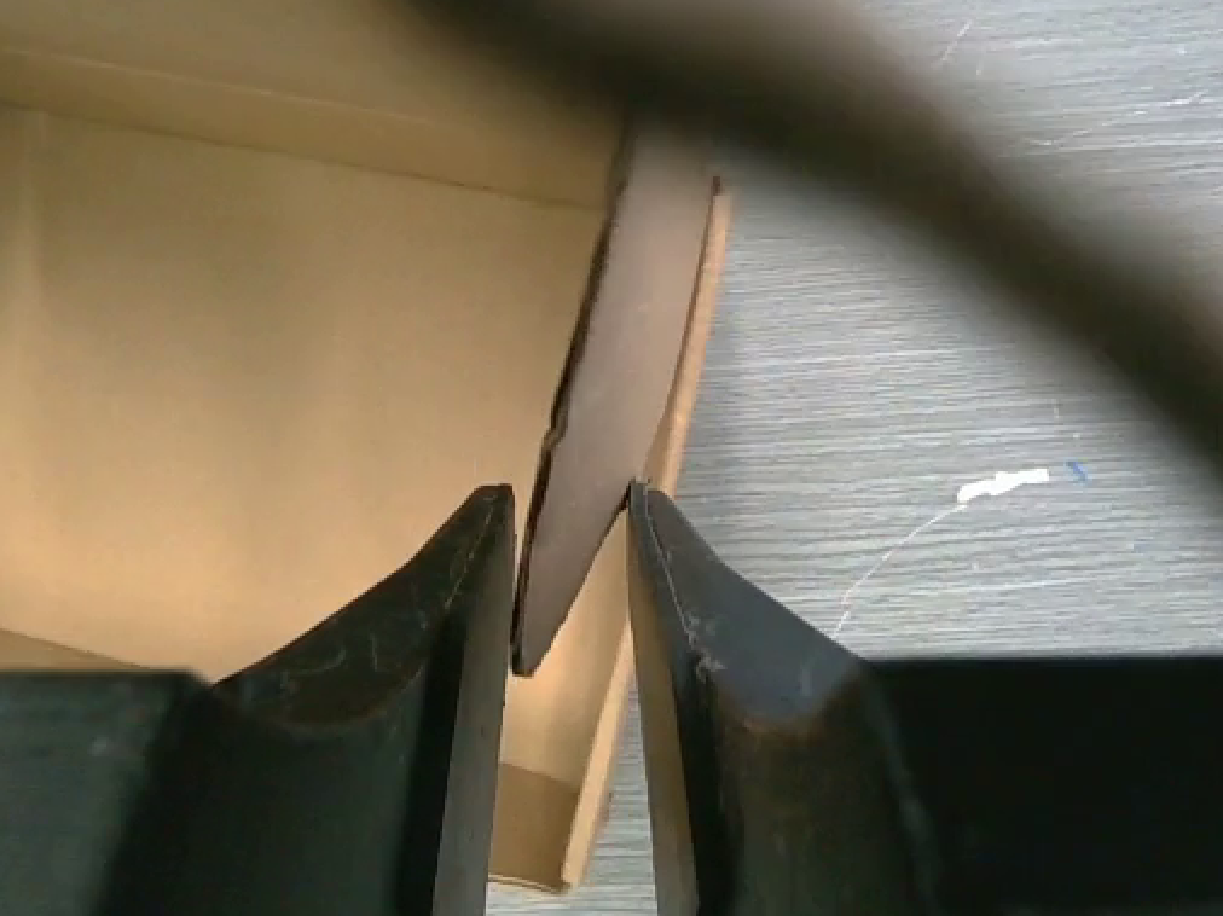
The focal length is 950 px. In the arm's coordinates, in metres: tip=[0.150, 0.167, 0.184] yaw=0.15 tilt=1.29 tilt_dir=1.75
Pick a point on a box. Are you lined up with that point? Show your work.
Box: at (206, 259)
Going straight down, the gripper lands at: (634, 661)
Offset right in the picture ≈ -0.133 m
Offset up in the picture ≈ 0.120 m
Picture right, in the arm's axes = (cos(yaw), sin(yaw)) = (cos(0.15), sin(0.15)) = (0.989, 0.149)
Picture up, in the arm's axes = (-sin(yaw), cos(yaw)) = (-0.149, 0.989)
Move = offset right × picture right + offset up × picture up = -0.133 × (0.989, 0.149) + 0.120 × (-0.149, 0.989) = (-0.149, 0.099) m
Target = tip + move = (0.150, 0.167) + (-0.149, 0.099) = (0.001, 0.266) m
Length of the move = √((-0.149)² + 0.099²) = 0.179 m
Lined up (within 0.02 m)? 0.179 ≥ 0.02, so no
